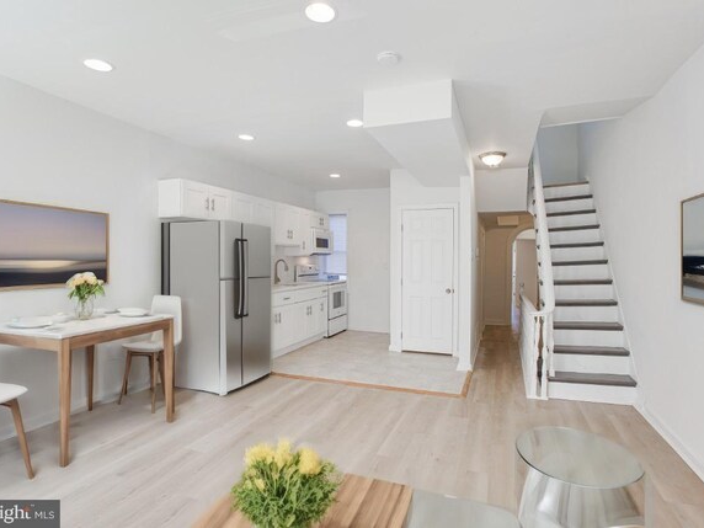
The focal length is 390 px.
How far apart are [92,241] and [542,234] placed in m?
4.36

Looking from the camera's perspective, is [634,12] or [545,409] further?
[545,409]

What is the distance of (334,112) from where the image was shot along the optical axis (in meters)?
3.39

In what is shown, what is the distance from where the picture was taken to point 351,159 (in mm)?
4985

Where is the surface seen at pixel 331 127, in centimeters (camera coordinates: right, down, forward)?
(-19, -133, 377)

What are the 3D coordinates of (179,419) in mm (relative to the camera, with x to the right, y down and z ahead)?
(-1441, 1298, 3307)

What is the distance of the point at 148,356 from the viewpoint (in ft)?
12.6

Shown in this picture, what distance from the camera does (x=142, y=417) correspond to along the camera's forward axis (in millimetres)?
3316

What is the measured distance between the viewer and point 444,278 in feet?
17.1

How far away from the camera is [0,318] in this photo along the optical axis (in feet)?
9.61

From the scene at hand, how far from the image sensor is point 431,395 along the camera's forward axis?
378 centimetres

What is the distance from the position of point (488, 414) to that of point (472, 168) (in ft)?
9.50

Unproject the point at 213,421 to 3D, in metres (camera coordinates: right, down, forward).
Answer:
(-1.14, 1.30, 3.25)

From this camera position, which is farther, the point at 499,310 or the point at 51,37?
the point at 499,310

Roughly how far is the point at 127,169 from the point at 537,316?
4.17 metres

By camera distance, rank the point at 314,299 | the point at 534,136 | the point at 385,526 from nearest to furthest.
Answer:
the point at 385,526 → the point at 534,136 → the point at 314,299

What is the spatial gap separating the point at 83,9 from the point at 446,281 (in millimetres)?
4400

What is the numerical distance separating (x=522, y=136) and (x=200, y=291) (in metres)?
3.64

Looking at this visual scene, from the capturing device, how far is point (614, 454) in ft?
5.16

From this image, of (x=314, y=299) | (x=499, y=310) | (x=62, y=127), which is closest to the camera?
(x=62, y=127)

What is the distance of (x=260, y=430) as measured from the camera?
3061mm

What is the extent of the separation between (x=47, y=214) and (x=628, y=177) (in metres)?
5.16
